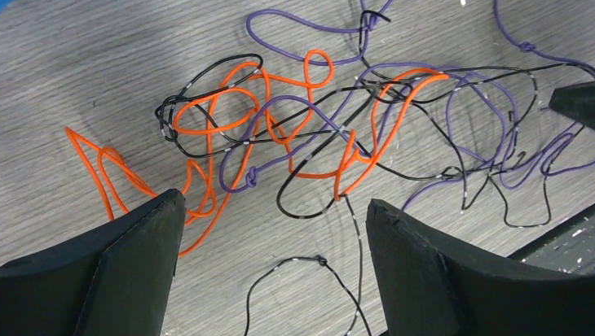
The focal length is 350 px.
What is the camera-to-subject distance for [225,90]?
0.516ft

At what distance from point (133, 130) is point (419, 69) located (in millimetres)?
159

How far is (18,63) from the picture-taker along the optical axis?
137 mm

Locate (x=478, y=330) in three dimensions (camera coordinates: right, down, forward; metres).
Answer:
(0.035, 0.031, 0.069)

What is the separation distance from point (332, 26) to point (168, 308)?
0.173 m

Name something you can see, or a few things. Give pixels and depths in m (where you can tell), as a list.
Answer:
- table (34, 104): 0.143 m
- cables (328, 133)

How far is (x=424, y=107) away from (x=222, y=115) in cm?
12.1

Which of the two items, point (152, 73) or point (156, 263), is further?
point (152, 73)

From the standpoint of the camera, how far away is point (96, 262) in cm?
7.8

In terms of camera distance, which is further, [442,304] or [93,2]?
[93,2]

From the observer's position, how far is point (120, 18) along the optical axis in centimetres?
14.6

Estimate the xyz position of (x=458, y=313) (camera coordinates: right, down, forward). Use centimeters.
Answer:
(3.4, 3.1, 7.6)

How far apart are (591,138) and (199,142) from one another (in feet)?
0.959

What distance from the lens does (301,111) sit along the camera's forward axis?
17.3 cm

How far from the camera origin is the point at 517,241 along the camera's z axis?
27.5cm

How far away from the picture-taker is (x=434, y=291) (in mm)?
88

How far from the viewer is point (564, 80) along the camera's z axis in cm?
25.1

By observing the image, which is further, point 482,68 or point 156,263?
point 482,68
